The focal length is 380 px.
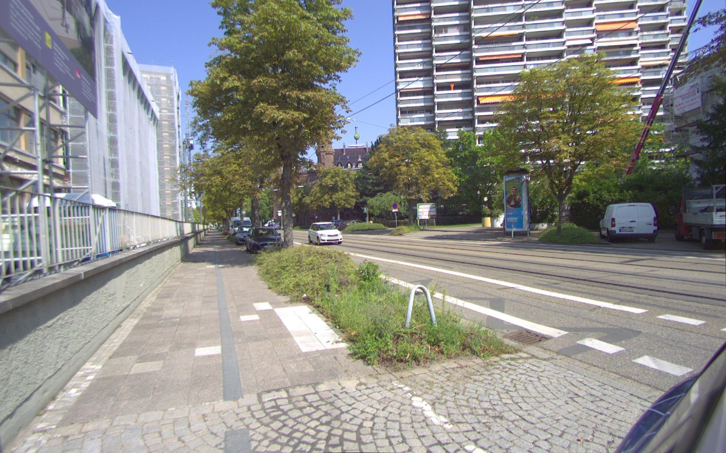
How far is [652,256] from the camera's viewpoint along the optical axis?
11.2 metres

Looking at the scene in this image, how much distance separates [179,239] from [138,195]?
39.6 meters

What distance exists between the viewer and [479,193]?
4690cm

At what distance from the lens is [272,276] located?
9.32 metres

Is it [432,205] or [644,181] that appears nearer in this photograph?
[644,181]

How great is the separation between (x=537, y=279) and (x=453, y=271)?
84.4 inches

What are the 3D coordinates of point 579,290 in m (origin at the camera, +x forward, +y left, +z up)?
(7.06, -4.16, -1.25)

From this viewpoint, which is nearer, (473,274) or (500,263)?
(473,274)

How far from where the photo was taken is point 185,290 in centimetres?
813

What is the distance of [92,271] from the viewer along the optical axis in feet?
14.1

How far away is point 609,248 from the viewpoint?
1377 cm

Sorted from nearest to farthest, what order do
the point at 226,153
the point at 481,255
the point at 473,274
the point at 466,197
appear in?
the point at 473,274
the point at 481,255
the point at 226,153
the point at 466,197

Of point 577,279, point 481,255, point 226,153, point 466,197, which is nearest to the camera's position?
point 577,279

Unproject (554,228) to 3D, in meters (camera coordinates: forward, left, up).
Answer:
(20.39, -10.65, -0.33)

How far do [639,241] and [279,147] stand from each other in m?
15.9

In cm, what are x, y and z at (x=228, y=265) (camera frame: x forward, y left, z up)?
(1281, 441, -144)

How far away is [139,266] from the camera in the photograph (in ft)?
23.1

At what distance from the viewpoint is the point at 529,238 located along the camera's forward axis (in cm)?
2104

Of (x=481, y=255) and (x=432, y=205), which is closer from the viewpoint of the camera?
(x=481, y=255)

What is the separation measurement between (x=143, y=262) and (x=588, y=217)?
26.2 m

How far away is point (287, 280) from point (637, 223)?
53.4 feet

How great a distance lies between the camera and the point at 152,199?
59.8 metres

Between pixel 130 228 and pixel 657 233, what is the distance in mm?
23086
